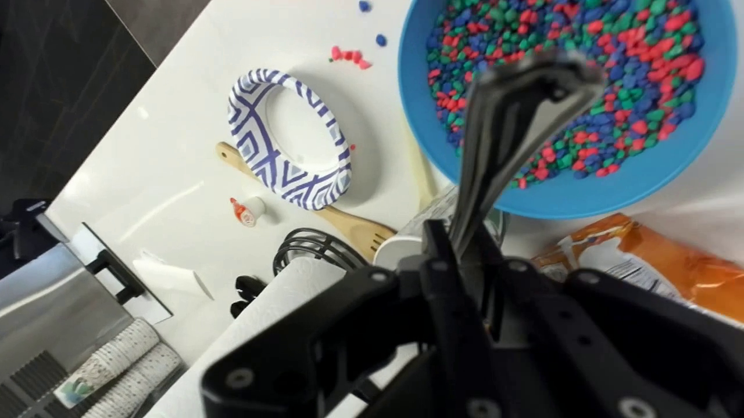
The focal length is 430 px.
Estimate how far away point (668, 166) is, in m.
0.23
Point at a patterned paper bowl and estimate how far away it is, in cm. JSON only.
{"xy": [311, 189], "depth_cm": 46.4}
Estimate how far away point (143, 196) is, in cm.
74.6
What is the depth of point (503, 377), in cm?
7.6
